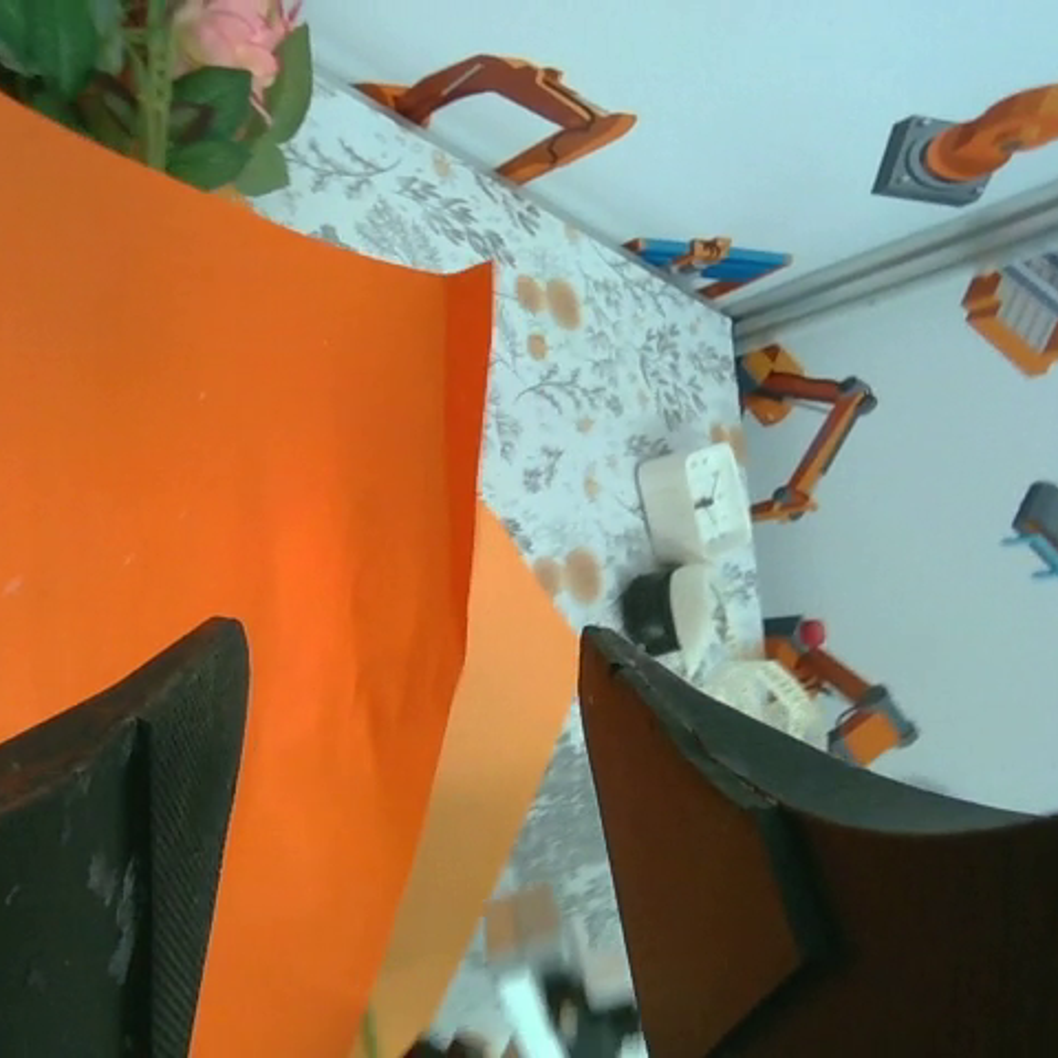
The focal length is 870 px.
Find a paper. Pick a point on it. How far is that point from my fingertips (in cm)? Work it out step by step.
Where the fingertips would meet: pixel (411, 639), depth ≈ 14.9 cm
Paper: pixel (523, 649), depth ≈ 53.9 cm
Forward = object depth − fingertip depth = 53.9 − 14.9 = 39.0 cm
Right of the fingertips ≈ 7.3 cm
Down from the fingertips ≈ 5.5 cm
Straight-line distance = √(forward² + right² + down²) = √(39.0² + 7.3² + 5.5²) = 40.1 cm
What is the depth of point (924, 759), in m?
0.712
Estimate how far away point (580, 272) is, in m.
0.661
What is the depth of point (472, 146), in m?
0.619
